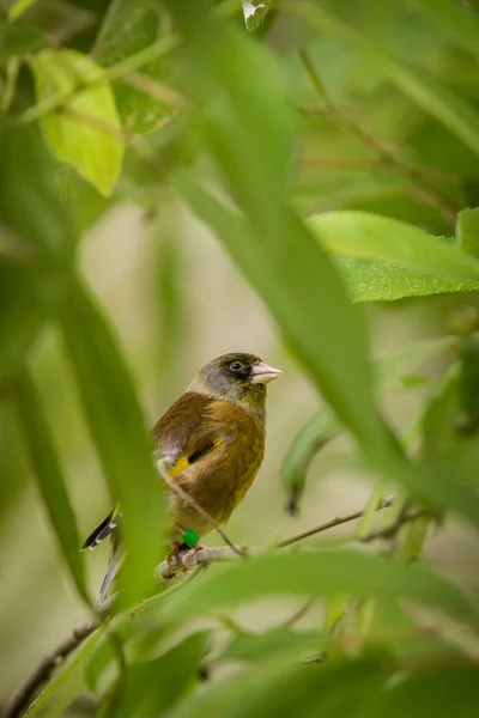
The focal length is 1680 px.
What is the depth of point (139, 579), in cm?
45.2
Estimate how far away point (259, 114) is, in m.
0.448
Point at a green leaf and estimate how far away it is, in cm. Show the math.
Pixel: (116, 439)
Opposite edges: (78, 284), (150, 588)
Apparent size = sqrt((150 - 78)**2 + (588 - 284)**2) = 312 px
Real size ~ 8.4 cm
Distance from the camera = focal length * real size / apparent size = 1680 * 8.4 / 312 = 45.2 cm
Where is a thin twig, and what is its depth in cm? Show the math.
Pixel: (380, 146)
Opposite edges: (299, 58), (454, 218)
Apparent size = sqrt((454 - 299)**2 + (218 - 58)**2) = 223 px
Real size ~ 9.4 cm
Distance from the camera = focal length * real size / apparent size = 1680 * 9.4 / 223 = 70.8 cm
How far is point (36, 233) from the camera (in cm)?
44.5
